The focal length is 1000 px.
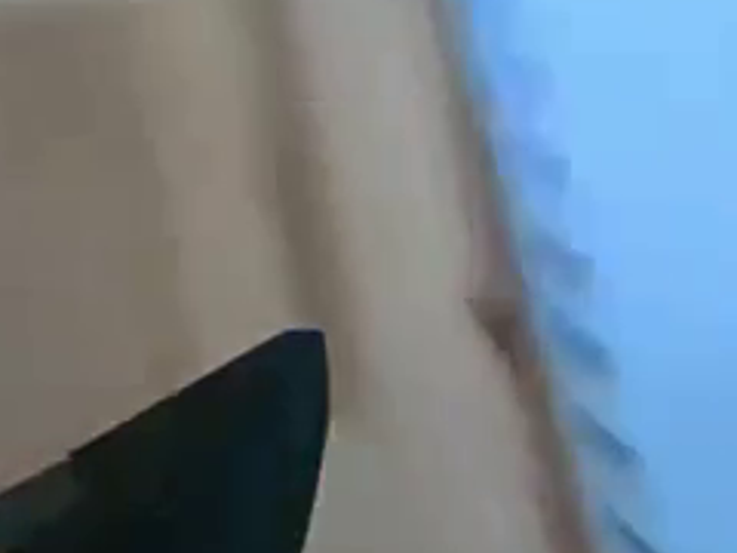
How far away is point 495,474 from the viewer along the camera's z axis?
0.530 feet

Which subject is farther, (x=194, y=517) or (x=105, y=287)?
(x=105, y=287)

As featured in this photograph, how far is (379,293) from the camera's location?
164 mm

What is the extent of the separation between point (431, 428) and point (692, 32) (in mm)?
80

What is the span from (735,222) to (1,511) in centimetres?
12.4

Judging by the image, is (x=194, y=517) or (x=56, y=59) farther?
(x=56, y=59)

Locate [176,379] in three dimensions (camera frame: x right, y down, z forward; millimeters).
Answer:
(-29, 16, 166)

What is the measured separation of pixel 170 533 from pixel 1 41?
120 mm

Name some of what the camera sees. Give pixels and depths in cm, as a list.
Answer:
- strip (707, 244): 15.8 cm

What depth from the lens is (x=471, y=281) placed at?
164mm

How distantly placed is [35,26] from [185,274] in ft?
0.16

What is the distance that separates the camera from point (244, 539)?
0.08 metres

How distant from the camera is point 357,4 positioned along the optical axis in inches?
6.82

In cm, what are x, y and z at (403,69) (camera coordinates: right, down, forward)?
(0.6, -3.6, 17.1)

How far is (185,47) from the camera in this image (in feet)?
0.56

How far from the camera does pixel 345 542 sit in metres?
0.16

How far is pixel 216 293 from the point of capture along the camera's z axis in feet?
0.54
